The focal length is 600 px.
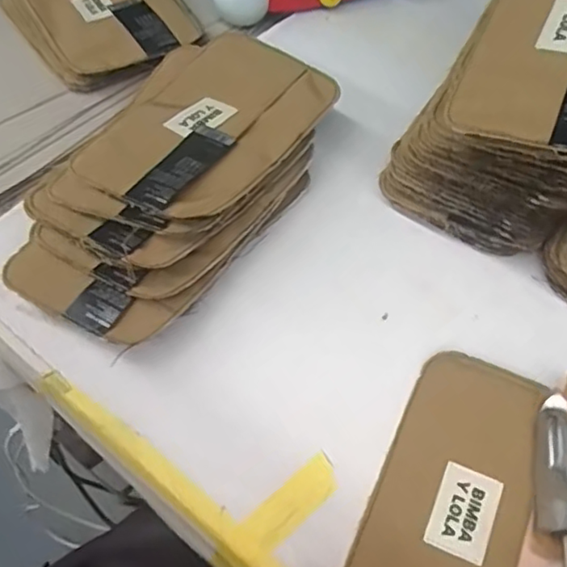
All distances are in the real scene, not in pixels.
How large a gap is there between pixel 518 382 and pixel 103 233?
296 mm

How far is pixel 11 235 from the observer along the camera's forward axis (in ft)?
1.540

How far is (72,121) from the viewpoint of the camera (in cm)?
56.3

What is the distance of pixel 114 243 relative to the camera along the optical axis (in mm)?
408

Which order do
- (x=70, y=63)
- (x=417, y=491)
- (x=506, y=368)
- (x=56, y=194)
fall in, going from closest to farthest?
1. (x=417, y=491)
2. (x=506, y=368)
3. (x=56, y=194)
4. (x=70, y=63)

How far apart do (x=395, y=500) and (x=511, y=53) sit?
0.280 meters

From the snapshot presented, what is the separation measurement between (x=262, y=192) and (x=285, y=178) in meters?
0.026

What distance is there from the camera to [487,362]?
1.299ft

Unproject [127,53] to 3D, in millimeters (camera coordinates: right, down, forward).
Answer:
(-145, -215, 575)

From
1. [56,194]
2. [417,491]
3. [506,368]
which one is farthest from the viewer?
[56,194]

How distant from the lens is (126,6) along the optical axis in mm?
612

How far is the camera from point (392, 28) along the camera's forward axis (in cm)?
64.5

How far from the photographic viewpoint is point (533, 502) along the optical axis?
1.107 ft

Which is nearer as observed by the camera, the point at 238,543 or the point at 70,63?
the point at 238,543

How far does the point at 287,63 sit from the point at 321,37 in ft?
0.540

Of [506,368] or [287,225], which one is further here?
[287,225]

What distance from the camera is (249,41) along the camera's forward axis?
1.688ft

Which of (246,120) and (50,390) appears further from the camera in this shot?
(246,120)

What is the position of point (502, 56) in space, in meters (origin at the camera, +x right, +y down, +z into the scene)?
(0.135, -0.140, 0.358)

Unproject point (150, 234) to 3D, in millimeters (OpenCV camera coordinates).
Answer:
(-88, -33, 412)

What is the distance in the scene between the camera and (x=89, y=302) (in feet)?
1.330

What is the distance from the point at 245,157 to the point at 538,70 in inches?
8.21

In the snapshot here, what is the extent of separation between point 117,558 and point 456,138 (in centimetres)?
42.7
